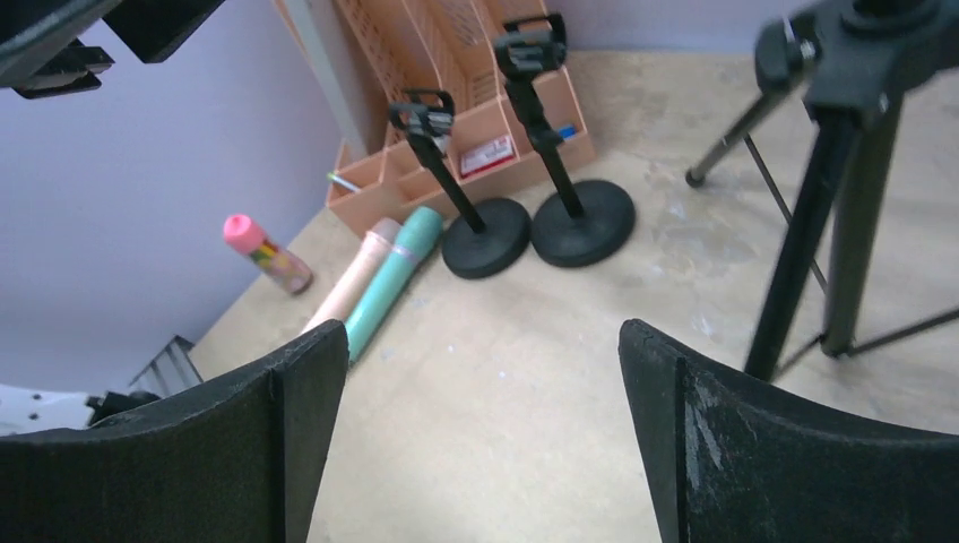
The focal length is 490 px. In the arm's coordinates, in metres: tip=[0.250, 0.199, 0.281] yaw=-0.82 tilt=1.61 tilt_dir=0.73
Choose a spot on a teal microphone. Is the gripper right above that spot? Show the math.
Teal microphone: pixel (421, 231)
Going straight down, the gripper lands at: (660, 537)
Gap right in the picture ≈ -0.194 m
Gap up in the picture ≈ 0.343 m
Picture right, in the arm's axes = (cos(yaw), sin(yaw)) = (cos(-0.82), sin(-0.82)) = (0.682, -0.731)
Picture up, in the arm's axes = (-sin(yaw), cos(yaw)) = (0.731, 0.682)
Move = gap right × picture right + gap up × picture up = -0.194 × (0.682, -0.731) + 0.343 × (0.731, 0.682) = (0.118, 0.376) m
Target = tip + move = (0.250, 0.199) + (0.118, 0.376) = (0.368, 0.575) m
Length of the move = √(0.118² + 0.376²) = 0.394 m
Lined up (within 0.02 m)? 0.394 ≥ 0.02, so no
